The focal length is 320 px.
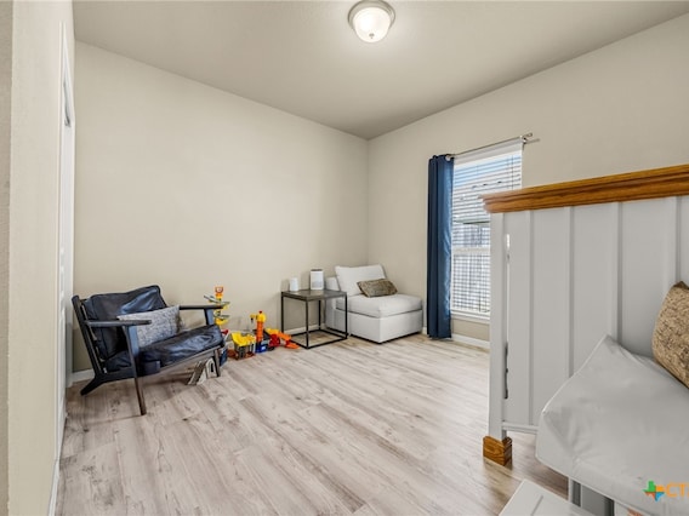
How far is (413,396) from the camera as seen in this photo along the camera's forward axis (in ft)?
7.44

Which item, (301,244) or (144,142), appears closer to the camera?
(144,142)

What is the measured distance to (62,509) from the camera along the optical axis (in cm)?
134

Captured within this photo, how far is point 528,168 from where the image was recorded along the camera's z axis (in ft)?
10.0

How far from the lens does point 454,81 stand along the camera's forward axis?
3.15m

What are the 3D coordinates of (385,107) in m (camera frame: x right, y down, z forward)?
(0.49, -1.77, 3.75)

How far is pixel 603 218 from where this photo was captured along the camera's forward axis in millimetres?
1144

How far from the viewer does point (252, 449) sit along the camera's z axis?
5.57ft

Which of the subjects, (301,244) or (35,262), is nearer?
(35,262)

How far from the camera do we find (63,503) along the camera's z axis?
1.37 metres

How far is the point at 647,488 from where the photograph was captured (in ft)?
1.77

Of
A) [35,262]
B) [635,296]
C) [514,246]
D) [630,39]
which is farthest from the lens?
[630,39]

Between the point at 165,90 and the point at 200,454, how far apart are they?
3104 mm

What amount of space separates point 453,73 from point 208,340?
320cm

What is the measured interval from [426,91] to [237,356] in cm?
332

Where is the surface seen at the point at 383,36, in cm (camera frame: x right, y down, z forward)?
(31, -170, 246)

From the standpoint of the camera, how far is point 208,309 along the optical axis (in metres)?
2.77

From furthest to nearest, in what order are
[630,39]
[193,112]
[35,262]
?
[193,112] > [630,39] > [35,262]

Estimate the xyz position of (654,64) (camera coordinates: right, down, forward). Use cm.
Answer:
(236, -147, 233)

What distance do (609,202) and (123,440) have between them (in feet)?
8.44

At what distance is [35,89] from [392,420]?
210 cm

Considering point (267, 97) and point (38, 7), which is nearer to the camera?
point (38, 7)

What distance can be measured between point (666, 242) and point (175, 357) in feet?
8.62
